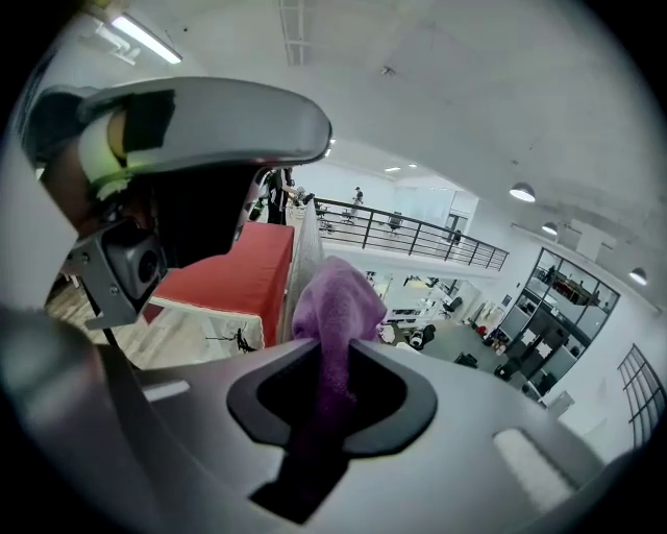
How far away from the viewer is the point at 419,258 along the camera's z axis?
363.1 centimetres

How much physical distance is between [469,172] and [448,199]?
1.70m

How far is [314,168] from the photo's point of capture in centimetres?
647.6

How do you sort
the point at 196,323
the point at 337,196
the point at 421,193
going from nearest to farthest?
the point at 196,323
the point at 421,193
the point at 337,196

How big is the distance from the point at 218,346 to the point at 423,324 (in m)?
6.06

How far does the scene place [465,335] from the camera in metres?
5.04

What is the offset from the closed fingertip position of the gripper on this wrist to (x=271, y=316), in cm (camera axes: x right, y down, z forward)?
(-25.5, 16.3, 46.6)

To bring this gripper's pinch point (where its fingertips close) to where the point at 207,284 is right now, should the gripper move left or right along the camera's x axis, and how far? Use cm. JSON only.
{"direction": "left", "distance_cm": 48.3}

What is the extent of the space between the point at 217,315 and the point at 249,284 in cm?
17.9

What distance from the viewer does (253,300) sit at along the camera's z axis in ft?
1.59

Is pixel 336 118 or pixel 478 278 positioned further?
pixel 478 278

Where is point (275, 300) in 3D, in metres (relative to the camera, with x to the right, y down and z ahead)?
(-0.272, 0.171, 0.648)

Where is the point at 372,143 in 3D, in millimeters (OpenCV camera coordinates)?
(629, -2150, 2422)

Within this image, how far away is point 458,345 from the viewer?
4.48 meters

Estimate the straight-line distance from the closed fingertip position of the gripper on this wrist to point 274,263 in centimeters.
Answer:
72.5

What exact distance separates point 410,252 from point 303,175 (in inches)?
226.94

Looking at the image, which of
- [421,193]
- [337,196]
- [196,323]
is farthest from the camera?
[337,196]

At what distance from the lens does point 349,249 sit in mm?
3138

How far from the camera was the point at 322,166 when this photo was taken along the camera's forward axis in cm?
648.5

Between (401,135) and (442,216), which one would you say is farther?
(442,216)

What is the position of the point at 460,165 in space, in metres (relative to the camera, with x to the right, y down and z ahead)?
(2.781, -2.196, 2.693)

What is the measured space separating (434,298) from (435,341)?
1580 mm

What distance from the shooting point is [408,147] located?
247.5 centimetres

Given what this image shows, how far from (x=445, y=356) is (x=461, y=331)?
6.926 ft

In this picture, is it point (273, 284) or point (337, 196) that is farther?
point (337, 196)

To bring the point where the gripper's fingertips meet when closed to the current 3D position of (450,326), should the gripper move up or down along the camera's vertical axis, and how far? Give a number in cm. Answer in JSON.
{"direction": "down", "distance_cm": 270.8}

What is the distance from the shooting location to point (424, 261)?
11.640 feet
